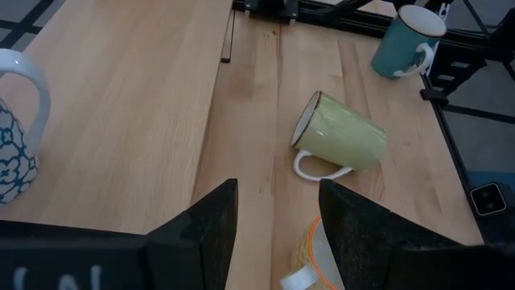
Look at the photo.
The three-part move needed to put the fingertips on the handle at (x=17, y=64) is 14.4 cm to the left, 5.0 cm up and 5.2 cm forward.
Ignoring sideways offset, the blue-patterned mug at (x=20, y=143) is ahead of the fingertips along the gripper's axis by 6.8 cm.
In the left-right direction, the blue-patterned mug at (x=20, y=143) is displaced from the claw by 17.2 cm to the left.
